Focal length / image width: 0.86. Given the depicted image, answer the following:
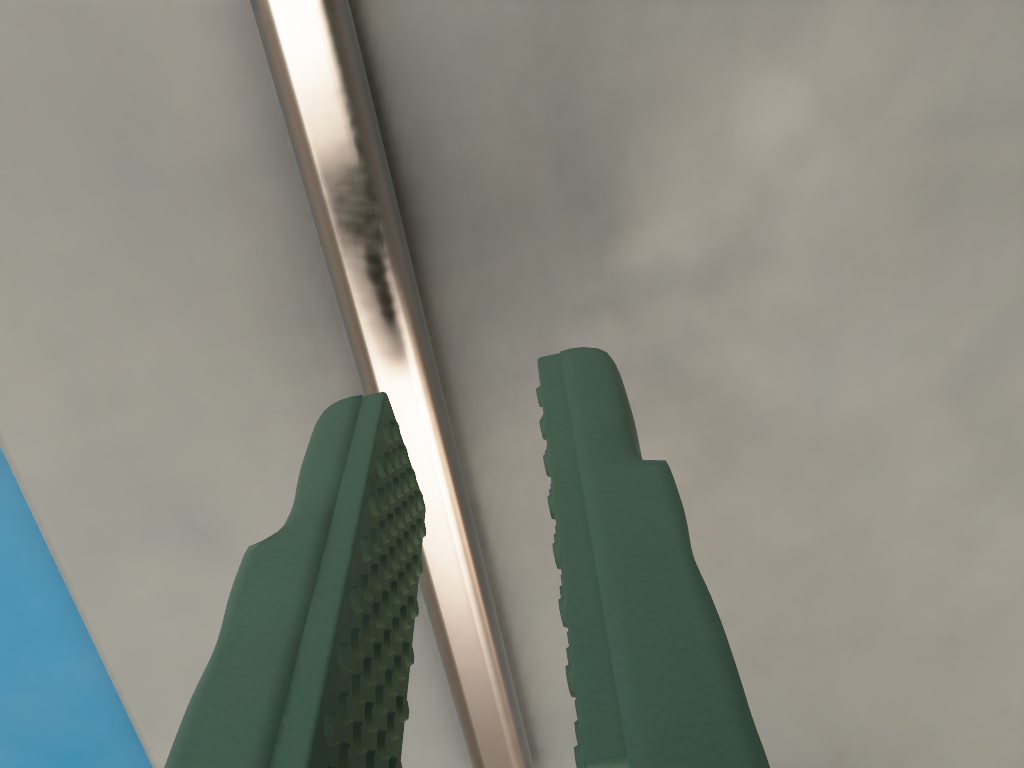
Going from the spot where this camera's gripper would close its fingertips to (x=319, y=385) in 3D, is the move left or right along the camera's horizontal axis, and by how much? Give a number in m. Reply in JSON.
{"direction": "left", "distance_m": 0.031}

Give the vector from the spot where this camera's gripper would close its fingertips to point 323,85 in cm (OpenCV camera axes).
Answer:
(-2.3, -4.6, -1.2)

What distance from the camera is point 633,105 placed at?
0.146 metres

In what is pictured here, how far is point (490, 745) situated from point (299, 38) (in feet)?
0.504

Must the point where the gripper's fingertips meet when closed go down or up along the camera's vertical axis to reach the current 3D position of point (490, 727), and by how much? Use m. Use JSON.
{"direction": "down", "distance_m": 0.077}

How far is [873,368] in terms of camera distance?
170 mm

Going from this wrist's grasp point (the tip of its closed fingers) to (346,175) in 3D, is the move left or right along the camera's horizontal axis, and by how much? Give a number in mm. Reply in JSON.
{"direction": "left", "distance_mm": 21}

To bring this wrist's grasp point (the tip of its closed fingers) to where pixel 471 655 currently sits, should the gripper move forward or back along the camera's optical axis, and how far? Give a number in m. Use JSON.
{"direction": "forward", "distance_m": 0.043}

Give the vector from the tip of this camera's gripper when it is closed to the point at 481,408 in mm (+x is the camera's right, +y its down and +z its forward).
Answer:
(-1, 4, 26)

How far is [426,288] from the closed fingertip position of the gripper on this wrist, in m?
0.025

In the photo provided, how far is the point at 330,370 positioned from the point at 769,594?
0.108m

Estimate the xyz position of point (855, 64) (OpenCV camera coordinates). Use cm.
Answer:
(5.6, -5.2, 14.4)

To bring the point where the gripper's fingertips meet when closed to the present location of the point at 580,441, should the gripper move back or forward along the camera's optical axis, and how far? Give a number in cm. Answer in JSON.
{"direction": "back", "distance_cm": 4.2}

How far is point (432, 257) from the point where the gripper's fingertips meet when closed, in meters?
0.027

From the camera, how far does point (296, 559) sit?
0.313 feet

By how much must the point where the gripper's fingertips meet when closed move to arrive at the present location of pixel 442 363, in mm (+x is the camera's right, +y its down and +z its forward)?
(-8, -5, 21)

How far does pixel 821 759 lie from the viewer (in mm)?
223

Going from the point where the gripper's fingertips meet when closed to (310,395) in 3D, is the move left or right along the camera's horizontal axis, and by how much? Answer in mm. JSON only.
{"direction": "left", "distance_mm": 33}

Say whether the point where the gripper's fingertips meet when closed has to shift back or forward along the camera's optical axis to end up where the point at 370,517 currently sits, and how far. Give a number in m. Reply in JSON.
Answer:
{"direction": "back", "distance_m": 0.040}
